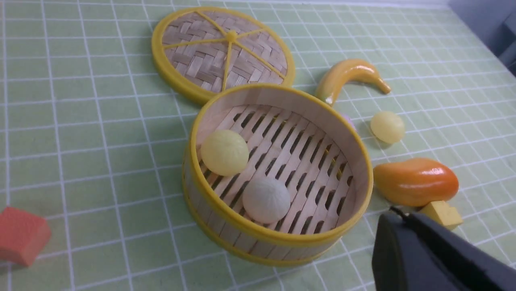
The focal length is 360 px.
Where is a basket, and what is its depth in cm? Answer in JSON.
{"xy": [307, 148], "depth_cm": 49.0}
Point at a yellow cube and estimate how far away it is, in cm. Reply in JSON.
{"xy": [443, 213], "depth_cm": 47.7}
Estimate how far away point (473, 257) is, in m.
0.091
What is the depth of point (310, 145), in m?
0.495
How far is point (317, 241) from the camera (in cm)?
35.9
